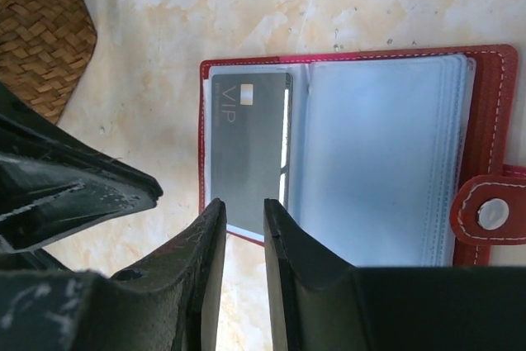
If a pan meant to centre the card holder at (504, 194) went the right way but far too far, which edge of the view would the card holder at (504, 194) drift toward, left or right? left
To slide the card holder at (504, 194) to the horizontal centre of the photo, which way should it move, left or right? left
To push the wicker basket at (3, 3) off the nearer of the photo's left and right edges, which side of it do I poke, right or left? right
